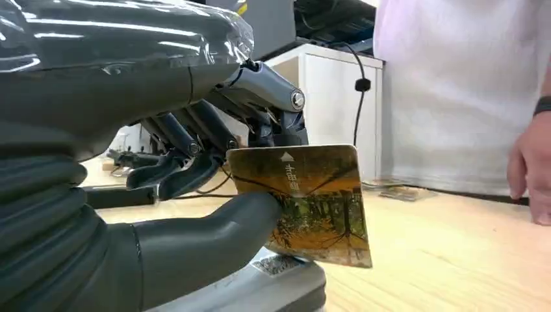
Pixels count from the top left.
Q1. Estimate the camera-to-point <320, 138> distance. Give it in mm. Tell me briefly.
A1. Roughly 468 mm.

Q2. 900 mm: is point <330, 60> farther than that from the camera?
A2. No.

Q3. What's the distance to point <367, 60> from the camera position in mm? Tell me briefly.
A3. That's 560 mm.

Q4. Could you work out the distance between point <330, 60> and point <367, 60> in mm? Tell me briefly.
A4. It's about 108 mm.

